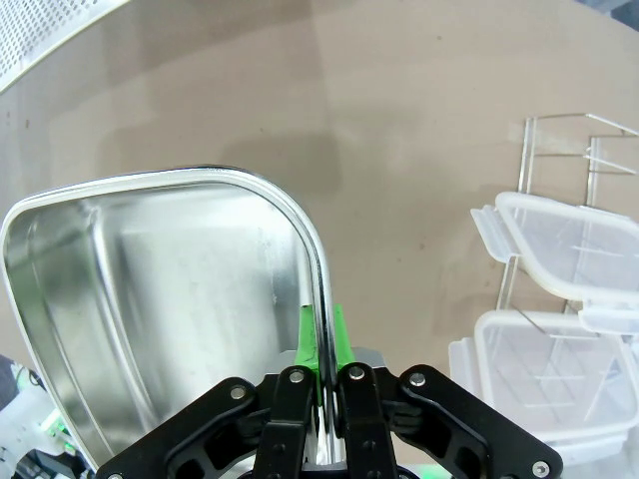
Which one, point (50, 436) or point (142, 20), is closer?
point (142, 20)

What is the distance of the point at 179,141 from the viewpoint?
1.136ft

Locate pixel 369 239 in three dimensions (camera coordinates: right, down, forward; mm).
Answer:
(49, -8, 352)

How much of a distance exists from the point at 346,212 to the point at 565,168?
0.239 m

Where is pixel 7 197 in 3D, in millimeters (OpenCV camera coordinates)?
(-459, -73, 387)

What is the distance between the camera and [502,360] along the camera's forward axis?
0.350 metres

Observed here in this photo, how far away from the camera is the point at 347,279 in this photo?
1.195ft

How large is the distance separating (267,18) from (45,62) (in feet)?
1.032

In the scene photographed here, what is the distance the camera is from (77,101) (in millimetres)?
345

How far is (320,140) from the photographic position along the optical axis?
1.096ft

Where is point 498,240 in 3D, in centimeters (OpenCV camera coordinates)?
(12.3, -0.4, 22.9)

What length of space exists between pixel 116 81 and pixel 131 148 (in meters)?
0.084

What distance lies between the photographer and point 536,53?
288 millimetres

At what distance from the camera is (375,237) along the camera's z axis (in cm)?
35.1

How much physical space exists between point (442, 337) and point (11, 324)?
0.660 m

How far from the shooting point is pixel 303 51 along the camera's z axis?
31.4 centimetres

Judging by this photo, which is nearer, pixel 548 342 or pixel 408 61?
pixel 408 61

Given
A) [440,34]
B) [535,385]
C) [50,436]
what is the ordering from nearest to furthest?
[440,34] < [535,385] < [50,436]

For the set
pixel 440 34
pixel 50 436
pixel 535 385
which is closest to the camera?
pixel 440 34

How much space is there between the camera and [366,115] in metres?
0.324

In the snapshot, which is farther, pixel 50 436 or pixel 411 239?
pixel 50 436

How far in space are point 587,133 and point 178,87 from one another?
0.438 metres

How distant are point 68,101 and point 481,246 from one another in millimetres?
507
